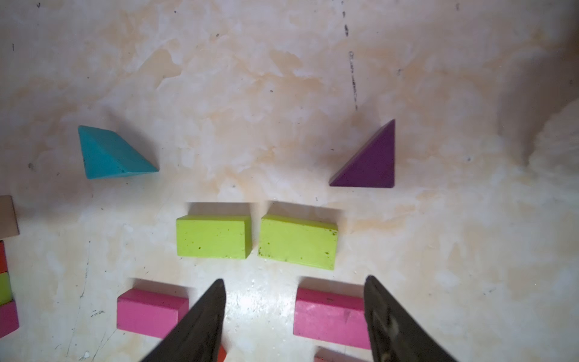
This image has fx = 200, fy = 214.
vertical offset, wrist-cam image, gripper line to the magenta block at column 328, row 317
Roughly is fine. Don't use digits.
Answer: Sixty-nine millimetres down.
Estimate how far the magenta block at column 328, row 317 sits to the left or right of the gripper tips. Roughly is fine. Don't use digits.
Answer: Twenty-eight millimetres to the right.
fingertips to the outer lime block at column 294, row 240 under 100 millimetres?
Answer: Yes.
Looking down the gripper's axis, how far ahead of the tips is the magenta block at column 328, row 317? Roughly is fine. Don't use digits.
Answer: Thirty-one millimetres.
